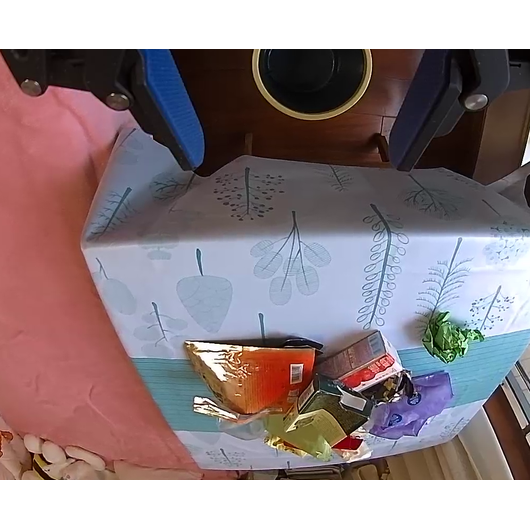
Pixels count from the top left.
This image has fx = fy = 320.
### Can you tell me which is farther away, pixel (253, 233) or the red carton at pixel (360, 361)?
the red carton at pixel (360, 361)

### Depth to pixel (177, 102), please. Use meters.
0.090 metres

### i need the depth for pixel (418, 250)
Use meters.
0.302 metres

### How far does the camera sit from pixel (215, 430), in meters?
0.526 metres

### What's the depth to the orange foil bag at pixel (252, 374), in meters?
0.367 metres

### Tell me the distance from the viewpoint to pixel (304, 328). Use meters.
0.363 metres

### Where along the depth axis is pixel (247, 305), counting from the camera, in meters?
0.340 metres

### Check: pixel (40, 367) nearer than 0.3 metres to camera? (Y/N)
N

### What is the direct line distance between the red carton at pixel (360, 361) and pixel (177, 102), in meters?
0.348 metres

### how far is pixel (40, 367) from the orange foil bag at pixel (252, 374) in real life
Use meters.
0.649 metres

